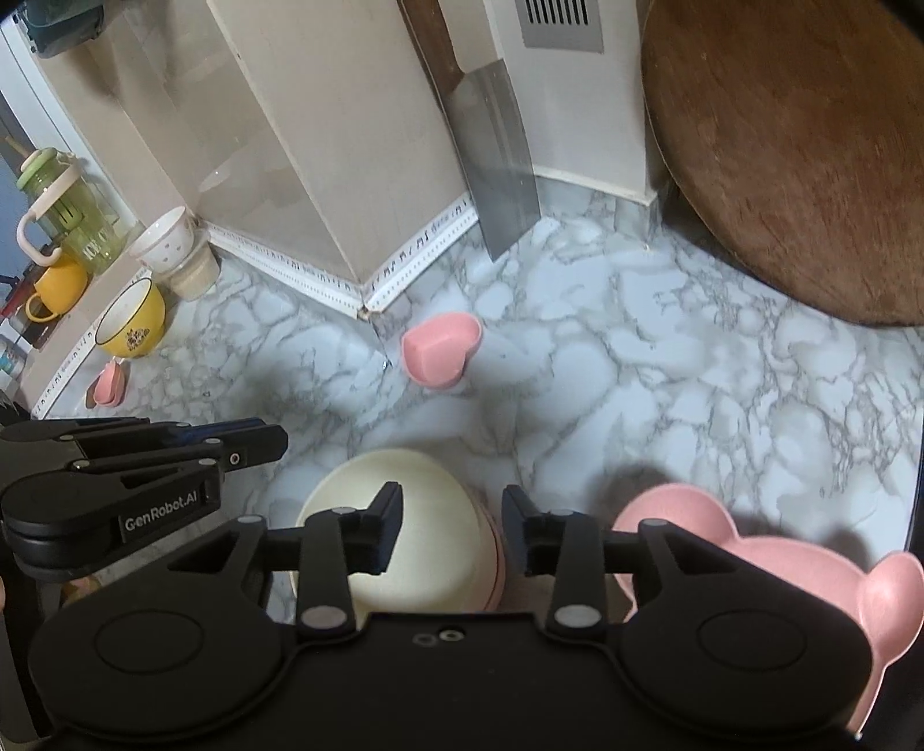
> How broad is the heart bowl @ <442, 350>? (Unit: centimetres) A rough figure will do. Format: JSON
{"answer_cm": 6}
> i need the depth for the larger pink bear-shaped plate @ <768, 555>
(Unit: centimetres) A rough figure will do. Format: JSON
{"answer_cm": 18}
